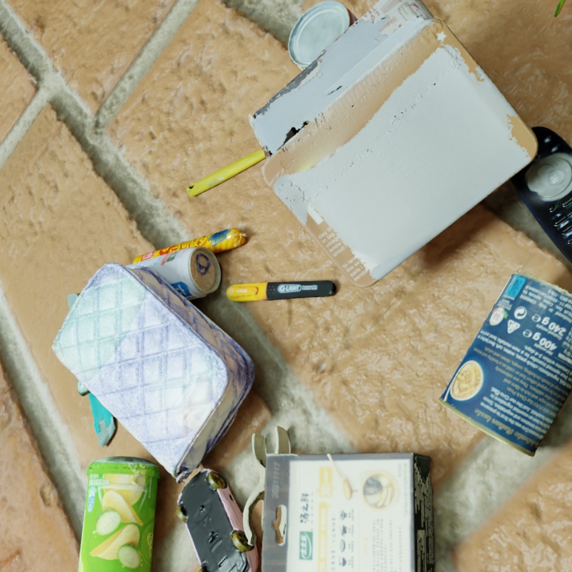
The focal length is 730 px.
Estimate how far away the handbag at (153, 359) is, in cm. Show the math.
Opposite edges: (84, 288), (226, 432)
True size across the line of sight ~ 19.6 cm
Apparent size = sqrt((226 - 84)**2 + (432 - 288)**2) = 202 px
Distance from the camera = focal length * true size / apparent size = 730 * 19.6 / 202 = 70.8 cm
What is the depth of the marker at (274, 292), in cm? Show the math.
Opposite edges: (226, 293), (336, 287)
True size across the line of sight ~ 10.6 cm
Apparent size = sqrt((336 - 226)**2 + (293 - 287)**2) = 110 px
Distance from the camera = focal length * true size / apparent size = 730 * 10.6 / 110 = 70.3 cm
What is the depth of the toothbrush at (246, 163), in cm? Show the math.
Opposite edges: (186, 191), (305, 124)
True size across the line of sight ~ 14.5 cm
Apparent size = sqrt((305 - 186)**2 + (191 - 124)**2) = 137 px
Distance from the camera = focal length * true size / apparent size = 730 * 14.5 / 137 = 77.3 cm
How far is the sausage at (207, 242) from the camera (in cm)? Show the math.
Opposite edges: (133, 263), (243, 231)
True size across the line of sight ~ 12.4 cm
Apparent size = sqrt((243 - 133)**2 + (263 - 231)**2) = 115 px
Distance from the camera = focal length * true size / apparent size = 730 * 12.4 / 115 = 78.7 cm
